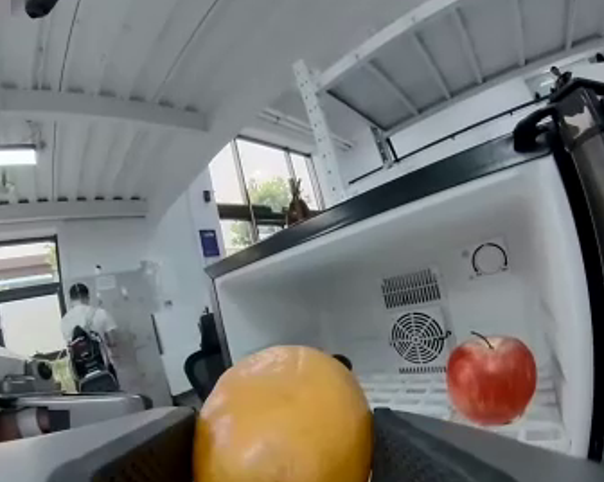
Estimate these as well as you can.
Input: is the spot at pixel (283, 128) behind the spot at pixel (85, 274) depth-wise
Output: Yes.
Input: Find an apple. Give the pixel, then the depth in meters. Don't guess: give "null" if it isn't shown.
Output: (491, 376), 0.18 m
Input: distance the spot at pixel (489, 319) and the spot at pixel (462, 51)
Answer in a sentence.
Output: In the real scene, the spot at pixel (489, 319) and the spot at pixel (462, 51) are separated by 0.99 m, point to point.
